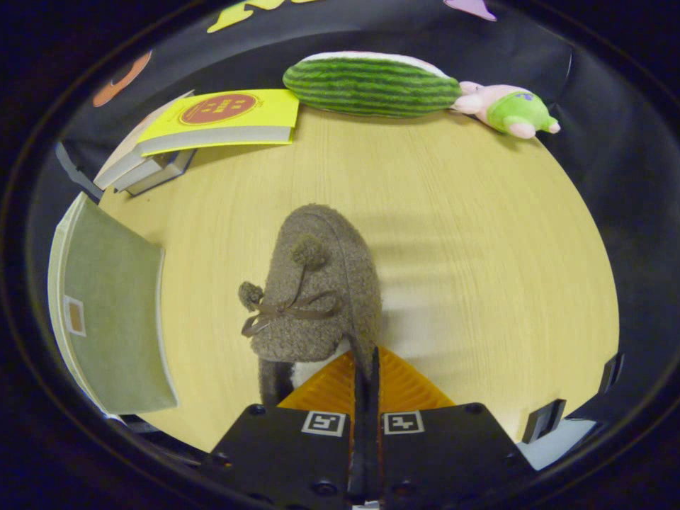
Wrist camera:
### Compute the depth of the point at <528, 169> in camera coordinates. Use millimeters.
Around 260 mm

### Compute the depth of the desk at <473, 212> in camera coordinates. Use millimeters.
Around 240 mm

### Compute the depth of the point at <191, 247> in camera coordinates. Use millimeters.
Around 270 mm

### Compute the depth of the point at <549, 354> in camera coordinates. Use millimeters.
Around 163 mm

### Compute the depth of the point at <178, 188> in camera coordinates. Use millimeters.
Around 322 mm

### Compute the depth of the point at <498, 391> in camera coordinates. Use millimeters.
Around 162 mm

